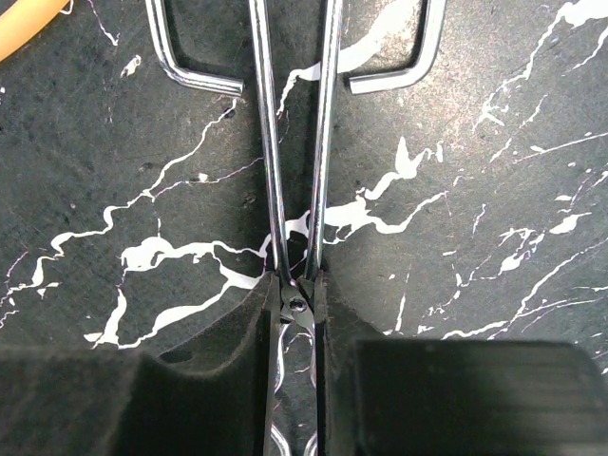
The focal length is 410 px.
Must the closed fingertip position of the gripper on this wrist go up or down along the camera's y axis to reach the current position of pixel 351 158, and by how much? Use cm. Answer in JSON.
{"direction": "up", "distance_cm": 4.1}

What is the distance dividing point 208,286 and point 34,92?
8.1 cm

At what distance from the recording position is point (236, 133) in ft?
0.41

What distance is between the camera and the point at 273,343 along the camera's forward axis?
11.1 centimetres

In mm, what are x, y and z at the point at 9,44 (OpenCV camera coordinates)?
(-80, -50, 113)

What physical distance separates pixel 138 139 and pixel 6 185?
0.05 m

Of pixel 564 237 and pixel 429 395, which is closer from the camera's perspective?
pixel 429 395

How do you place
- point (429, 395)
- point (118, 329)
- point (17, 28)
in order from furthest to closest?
1. point (118, 329)
2. point (17, 28)
3. point (429, 395)

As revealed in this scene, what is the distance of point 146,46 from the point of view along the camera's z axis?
0.376 feet

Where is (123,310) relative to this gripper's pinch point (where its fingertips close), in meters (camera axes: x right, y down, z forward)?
(-0.067, 0.013, 0.012)

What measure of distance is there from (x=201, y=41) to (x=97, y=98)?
0.04 metres

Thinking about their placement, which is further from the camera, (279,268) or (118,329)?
(118,329)

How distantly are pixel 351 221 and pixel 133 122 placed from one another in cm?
7.5

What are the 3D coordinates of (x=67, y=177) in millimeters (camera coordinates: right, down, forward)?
(-76, -16, 134)

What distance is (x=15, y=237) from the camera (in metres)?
0.15

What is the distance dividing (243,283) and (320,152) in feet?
0.19

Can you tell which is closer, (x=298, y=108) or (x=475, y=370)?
(x=475, y=370)

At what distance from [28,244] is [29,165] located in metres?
0.03

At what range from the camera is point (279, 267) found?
146 mm

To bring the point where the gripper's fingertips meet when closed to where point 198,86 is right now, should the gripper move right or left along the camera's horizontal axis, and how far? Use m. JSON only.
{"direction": "left", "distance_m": 0.028}

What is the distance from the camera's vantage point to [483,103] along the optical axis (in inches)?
4.68

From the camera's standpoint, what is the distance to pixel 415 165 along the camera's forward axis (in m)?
0.13

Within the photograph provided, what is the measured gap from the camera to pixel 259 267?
5.90 inches

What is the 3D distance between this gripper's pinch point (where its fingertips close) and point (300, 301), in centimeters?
1.0

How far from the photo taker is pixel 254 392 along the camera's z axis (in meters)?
0.08

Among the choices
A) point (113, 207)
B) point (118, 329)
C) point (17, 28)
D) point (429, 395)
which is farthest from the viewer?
point (118, 329)

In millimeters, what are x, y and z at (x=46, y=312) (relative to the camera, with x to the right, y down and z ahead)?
(-101, 33, 163)
